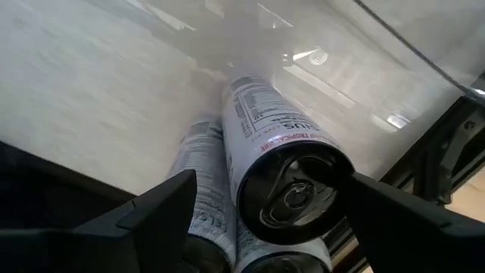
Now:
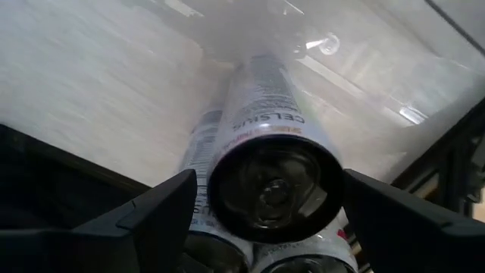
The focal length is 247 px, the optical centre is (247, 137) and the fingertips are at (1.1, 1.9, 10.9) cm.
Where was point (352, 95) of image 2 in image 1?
[342, 105]
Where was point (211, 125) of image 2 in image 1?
[199, 135]
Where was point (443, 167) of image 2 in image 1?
[418, 171]
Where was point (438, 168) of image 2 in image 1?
[413, 173]
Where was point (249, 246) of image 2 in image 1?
[233, 247]
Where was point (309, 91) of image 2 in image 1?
[299, 100]
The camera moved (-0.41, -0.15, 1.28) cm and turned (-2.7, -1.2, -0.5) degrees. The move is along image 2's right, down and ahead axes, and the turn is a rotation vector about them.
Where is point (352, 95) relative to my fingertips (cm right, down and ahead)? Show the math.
Same point in image 1: (342, 105)
Lens distortion: small
Without the rotation = (342, 105) rotated by (2.7, 1.2, 0.5) degrees = (349, 94)
Shift in x = 349 - 352 = -3 px, too small to triangulate
Depth: about 24.3 cm
Right of the camera: about 10.5 cm
Down from the camera: about -4.2 cm
Offset = (right, down, depth) - fingertips = (10.5, -4.2, 24.3) - (1.1, 1.9, 10.9) = (9.4, -6.1, 13.4) cm
If I closed now, would that point be between the fingertips? no
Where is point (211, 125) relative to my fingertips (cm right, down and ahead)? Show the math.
Same point in image 1: (199, 135)
Lens distortion: small
Without the rotation = (199, 135) rotated by (2.7, 1.2, 0.5) degrees = (204, 123)
Shift in x = 204 - 211 = -7 px, too small to triangulate
Depth: about 20.5 cm
Right of the camera = (x - centre x) * depth / focal length = (211 - 247) * 20.5 / 247 = -3.0 cm
Down from the camera = (y - centre y) * depth / focal length = (125 - 137) * 20.5 / 247 = -1.0 cm
Offset = (right, down, depth) - fingertips = (-3.0, -1.0, 20.5) - (1.1, 1.9, 10.9) = (-4.1, -2.9, 9.6) cm
If I closed now, would that point be between the fingertips? no
